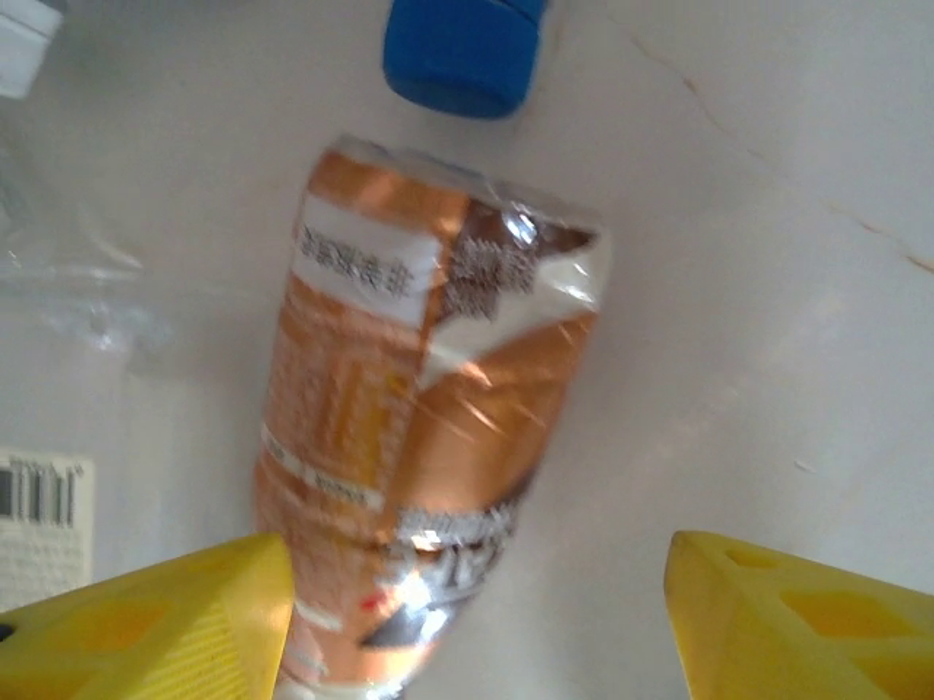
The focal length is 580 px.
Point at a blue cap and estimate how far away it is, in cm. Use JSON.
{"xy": [458, 57], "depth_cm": 10.4}
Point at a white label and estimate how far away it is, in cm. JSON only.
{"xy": [374, 266], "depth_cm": 8.6}
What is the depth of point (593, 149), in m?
0.141
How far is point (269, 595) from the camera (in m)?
0.086
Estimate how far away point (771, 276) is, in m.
0.144
